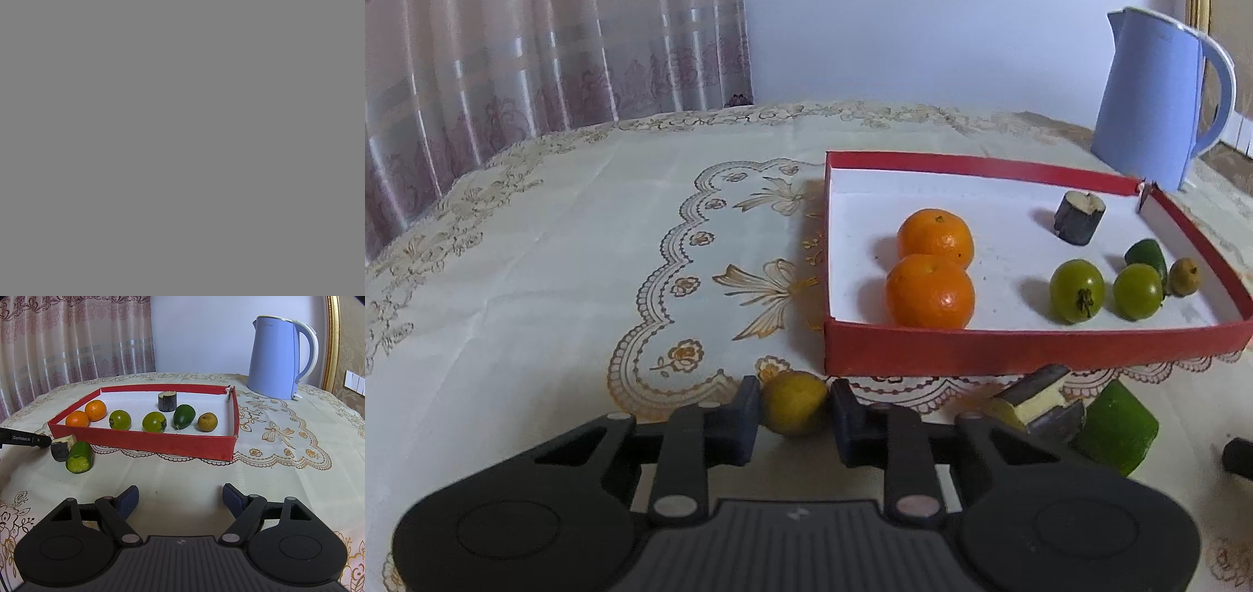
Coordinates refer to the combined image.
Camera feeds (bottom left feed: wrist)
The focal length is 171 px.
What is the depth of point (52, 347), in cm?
63.5
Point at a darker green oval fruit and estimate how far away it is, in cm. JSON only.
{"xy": [183, 416], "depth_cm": 24.7}
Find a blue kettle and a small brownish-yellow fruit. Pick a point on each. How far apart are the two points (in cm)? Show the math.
Blue kettle: pixel (277, 362), depth ≈ 34.4 cm
Small brownish-yellow fruit: pixel (207, 422), depth ≈ 23.4 cm
Difference across the image ≈ 27.6 cm
Depth difference = 34.4 − 23.4 = 11.0 cm
Straight-line distance = √(difference across the image² + depth difference²) = √(27.6² + 11.0²) = 29.7 cm
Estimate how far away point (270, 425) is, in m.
0.263
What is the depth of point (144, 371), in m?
1.291
